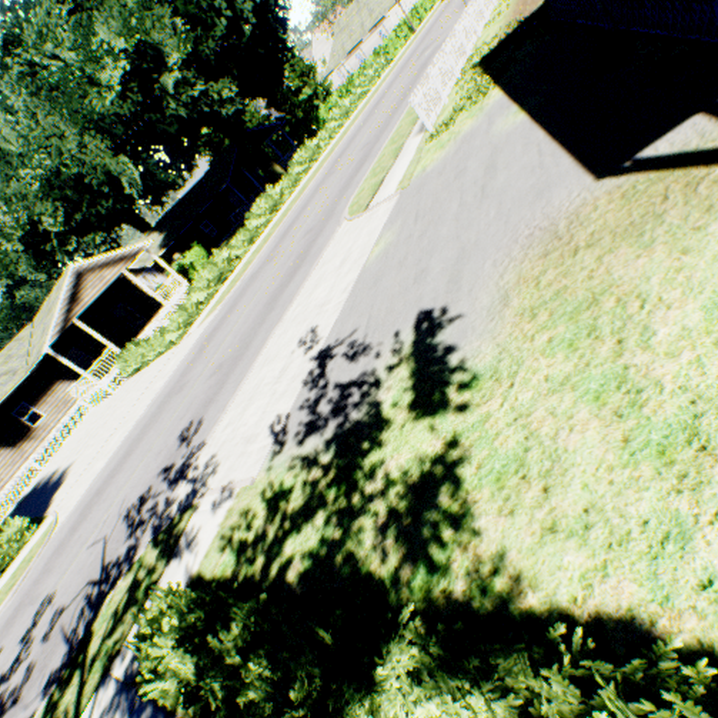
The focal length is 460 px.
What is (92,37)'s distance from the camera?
28.1 m

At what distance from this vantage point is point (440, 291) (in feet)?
26.7

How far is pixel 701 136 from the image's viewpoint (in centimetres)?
593

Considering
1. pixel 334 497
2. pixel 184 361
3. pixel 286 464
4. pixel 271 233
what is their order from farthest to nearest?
pixel 271 233
pixel 184 361
pixel 286 464
pixel 334 497

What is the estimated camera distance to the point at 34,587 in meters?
13.8

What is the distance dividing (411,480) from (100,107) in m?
35.0

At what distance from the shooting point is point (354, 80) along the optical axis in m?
53.0

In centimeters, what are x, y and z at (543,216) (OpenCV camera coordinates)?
(298, -228, 740)

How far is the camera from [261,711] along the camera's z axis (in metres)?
3.94

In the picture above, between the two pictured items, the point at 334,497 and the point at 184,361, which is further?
the point at 184,361

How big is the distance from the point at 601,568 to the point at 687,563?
1.87ft

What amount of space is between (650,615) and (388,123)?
26.1 metres

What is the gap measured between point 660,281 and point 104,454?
67.6ft

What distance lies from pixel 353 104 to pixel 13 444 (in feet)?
123

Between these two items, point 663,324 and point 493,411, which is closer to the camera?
point 663,324

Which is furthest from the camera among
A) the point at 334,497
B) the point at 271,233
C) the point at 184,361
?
the point at 271,233

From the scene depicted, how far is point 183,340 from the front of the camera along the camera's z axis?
81.7 ft

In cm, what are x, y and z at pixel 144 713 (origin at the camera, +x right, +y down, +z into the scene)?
(-281, 468, 585)

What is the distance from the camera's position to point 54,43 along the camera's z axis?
31.7 meters

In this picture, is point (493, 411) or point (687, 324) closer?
point (687, 324)

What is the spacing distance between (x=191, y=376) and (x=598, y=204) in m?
15.3

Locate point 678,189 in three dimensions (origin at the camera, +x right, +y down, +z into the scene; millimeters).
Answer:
(3920, -2061, 5554)

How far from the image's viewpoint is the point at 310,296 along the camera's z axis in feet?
44.1
